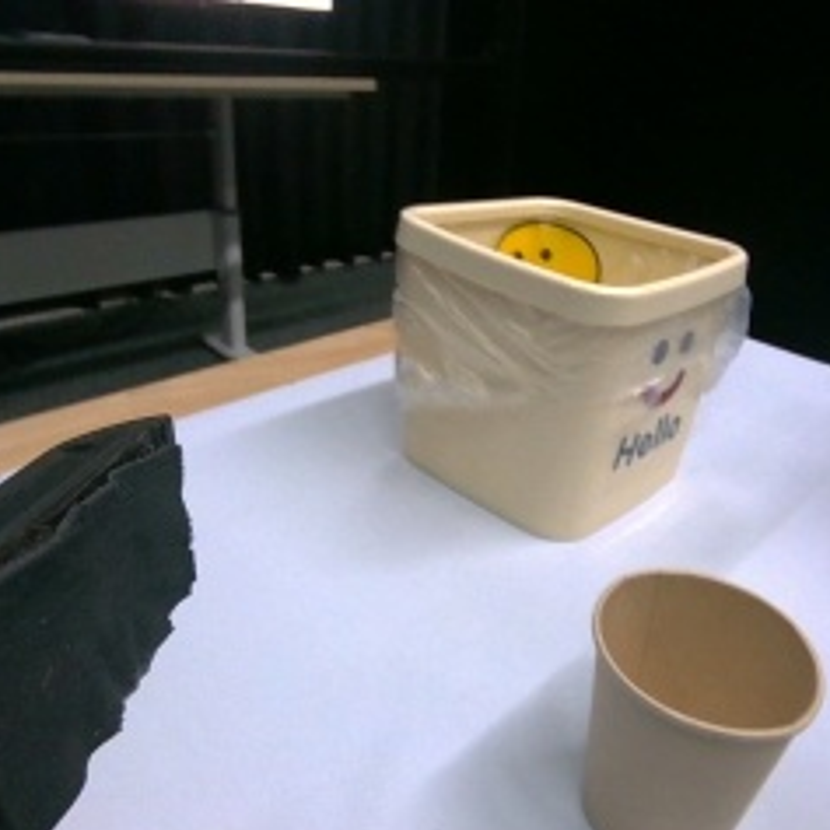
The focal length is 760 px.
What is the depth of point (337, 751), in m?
0.292
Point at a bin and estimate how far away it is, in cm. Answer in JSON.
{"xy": [562, 362], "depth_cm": 37.1}
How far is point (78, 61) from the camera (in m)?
1.262
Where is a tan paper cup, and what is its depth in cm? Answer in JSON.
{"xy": [705, 698], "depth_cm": 28.5}
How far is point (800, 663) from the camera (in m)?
0.251
